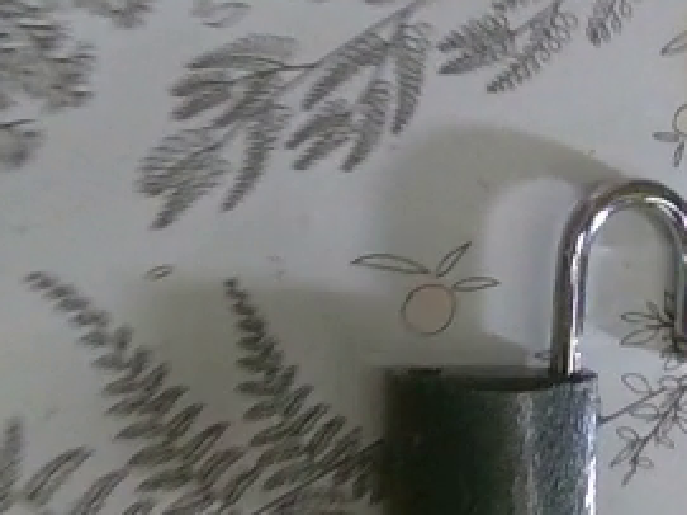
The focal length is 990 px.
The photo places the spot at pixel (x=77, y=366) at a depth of 5.9in.
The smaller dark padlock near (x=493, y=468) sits 5.6in from the camera.
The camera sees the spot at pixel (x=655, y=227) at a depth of 6.1in.
